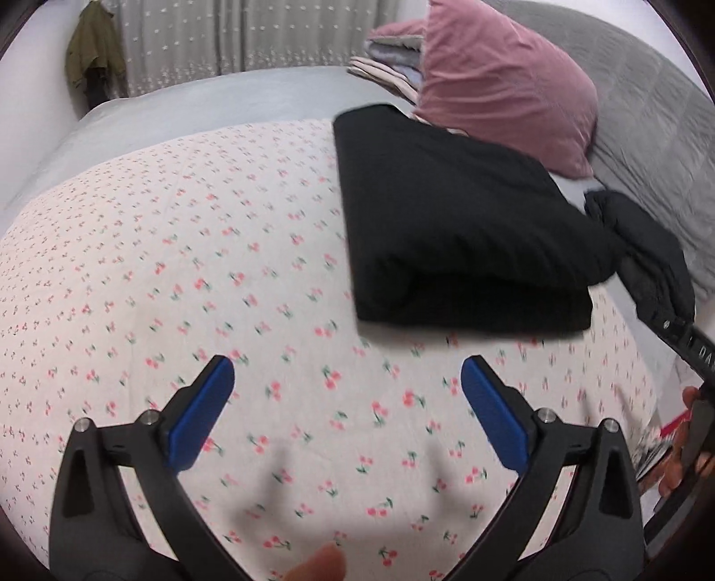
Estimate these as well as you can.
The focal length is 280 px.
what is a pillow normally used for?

resting your head on

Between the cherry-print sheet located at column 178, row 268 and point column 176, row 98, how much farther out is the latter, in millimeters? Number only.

452

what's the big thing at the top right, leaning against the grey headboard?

a pink pillow

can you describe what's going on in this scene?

a gripper with blue pads on its fingers is held over a bed covered in a white sheet with a small red and green print. some folded black fabric lies on the bed, with a pink pillow and a stack of folded fabric behind it. there's a grey curtain at the back and part of someone's hand at the right edge.

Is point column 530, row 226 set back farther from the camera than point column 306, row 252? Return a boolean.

False

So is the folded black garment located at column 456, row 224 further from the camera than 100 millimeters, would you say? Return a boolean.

True

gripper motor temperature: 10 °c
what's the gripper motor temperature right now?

10 °c

